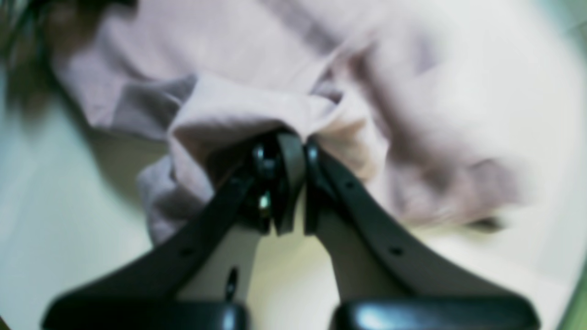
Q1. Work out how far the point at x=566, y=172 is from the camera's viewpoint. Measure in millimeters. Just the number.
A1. 317

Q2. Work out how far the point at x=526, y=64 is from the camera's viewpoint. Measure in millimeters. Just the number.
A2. 317

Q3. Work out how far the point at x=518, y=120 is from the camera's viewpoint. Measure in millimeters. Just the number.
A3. 302

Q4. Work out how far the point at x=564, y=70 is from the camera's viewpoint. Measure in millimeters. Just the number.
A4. 336

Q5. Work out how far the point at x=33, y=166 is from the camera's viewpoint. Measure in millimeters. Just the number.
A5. 194

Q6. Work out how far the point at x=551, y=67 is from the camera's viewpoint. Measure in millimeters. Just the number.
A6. 329

